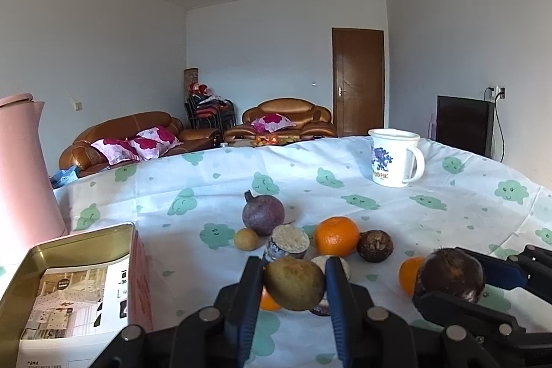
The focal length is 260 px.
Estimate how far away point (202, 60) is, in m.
4.102
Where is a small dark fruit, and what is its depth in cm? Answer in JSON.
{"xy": [374, 246], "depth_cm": 25.6}
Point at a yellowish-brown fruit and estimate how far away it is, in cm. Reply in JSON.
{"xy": [295, 283], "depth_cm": 10.9}
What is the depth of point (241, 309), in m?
0.082
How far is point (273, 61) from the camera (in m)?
4.024
